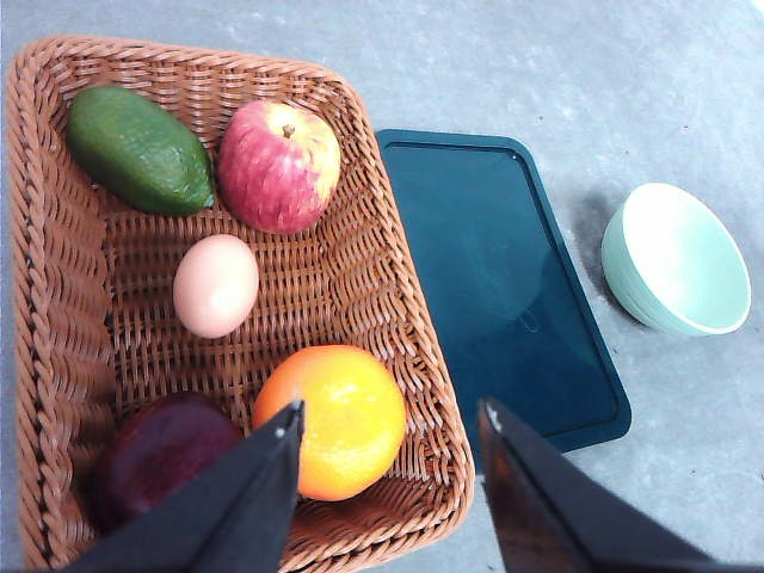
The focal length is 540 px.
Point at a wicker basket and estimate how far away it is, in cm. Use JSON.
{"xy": [371, 288], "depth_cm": 33.5}
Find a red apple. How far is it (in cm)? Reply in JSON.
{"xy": [277, 165], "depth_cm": 30.0}
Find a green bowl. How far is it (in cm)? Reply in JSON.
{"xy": [677, 258], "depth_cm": 54.2}
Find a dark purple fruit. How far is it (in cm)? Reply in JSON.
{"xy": [156, 454], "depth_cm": 22.5}
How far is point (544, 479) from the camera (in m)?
0.09
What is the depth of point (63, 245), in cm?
26.8
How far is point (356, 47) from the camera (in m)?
0.48
